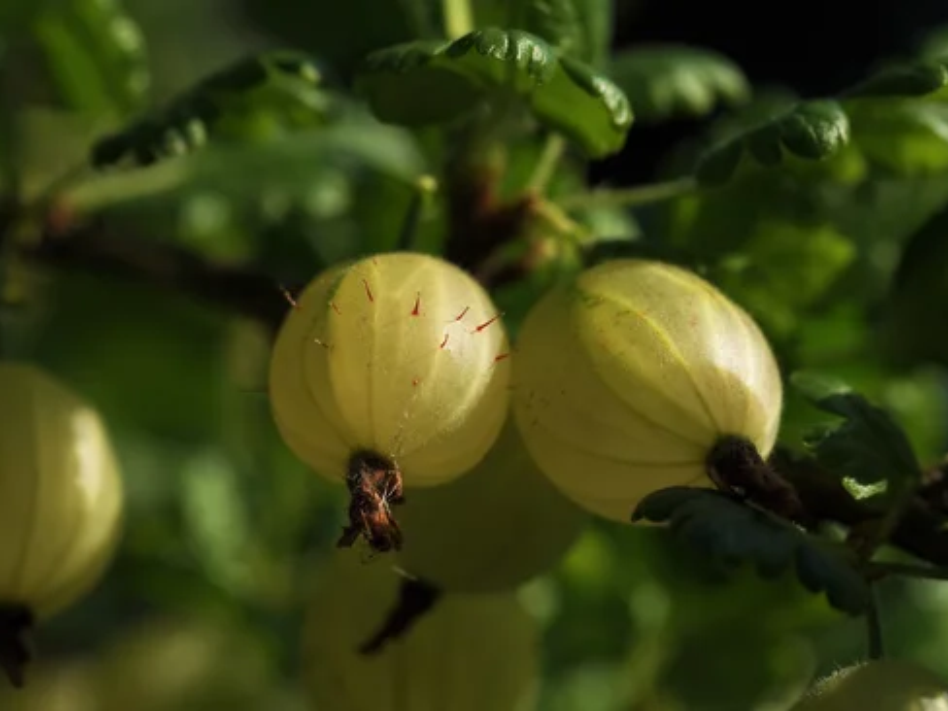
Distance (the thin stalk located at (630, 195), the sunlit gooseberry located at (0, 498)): 5 cm
